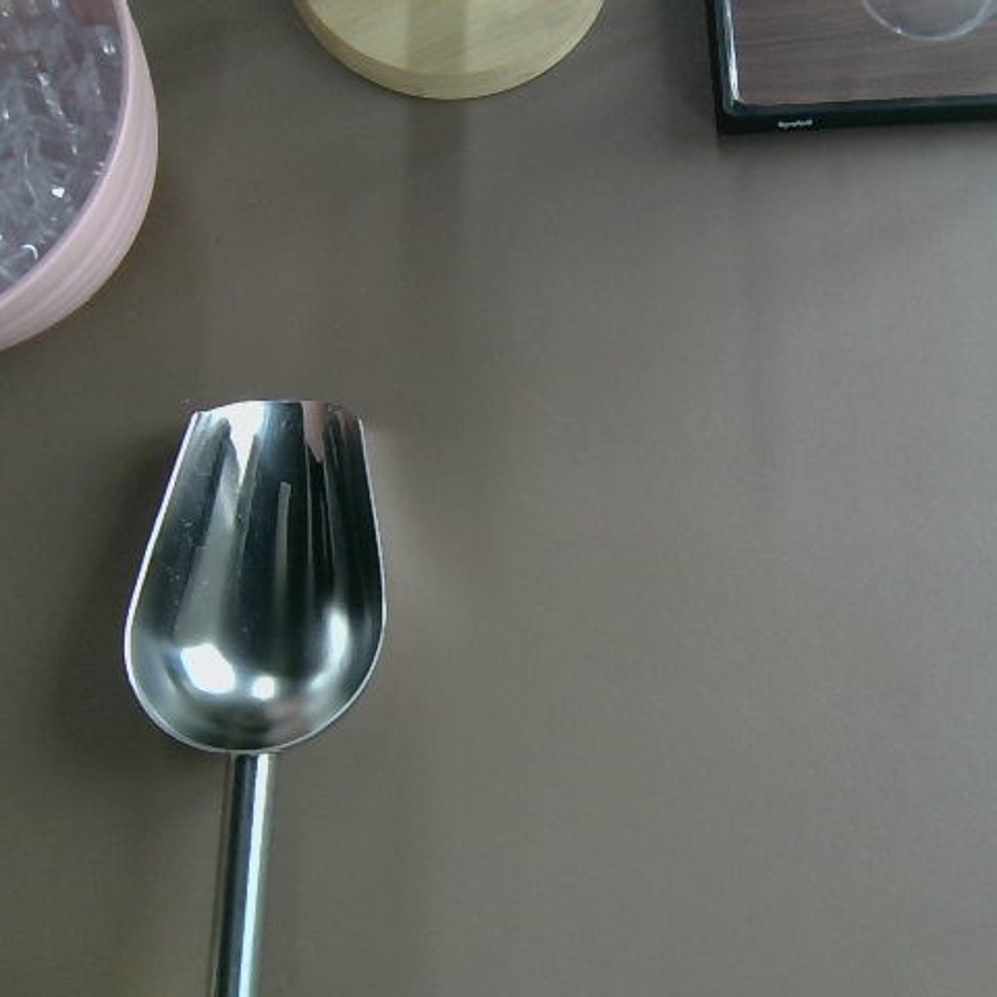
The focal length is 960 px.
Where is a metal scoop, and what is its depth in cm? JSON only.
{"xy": [258, 603], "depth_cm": 38.9}
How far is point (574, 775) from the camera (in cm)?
40.7
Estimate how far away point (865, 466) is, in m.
0.428
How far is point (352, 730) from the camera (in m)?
0.404
